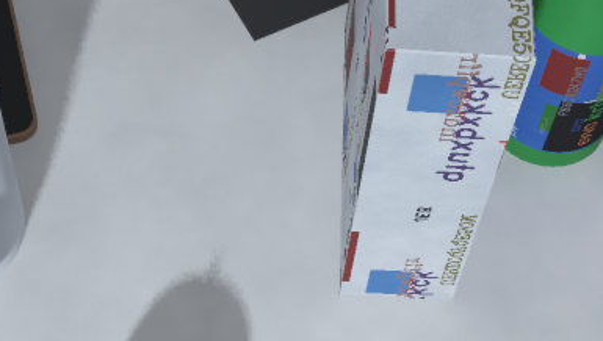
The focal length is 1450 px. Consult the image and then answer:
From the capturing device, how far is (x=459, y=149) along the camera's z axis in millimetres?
592

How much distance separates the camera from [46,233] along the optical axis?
2.393ft

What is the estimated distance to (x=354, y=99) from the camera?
68.6 centimetres

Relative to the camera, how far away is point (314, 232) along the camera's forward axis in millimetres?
738
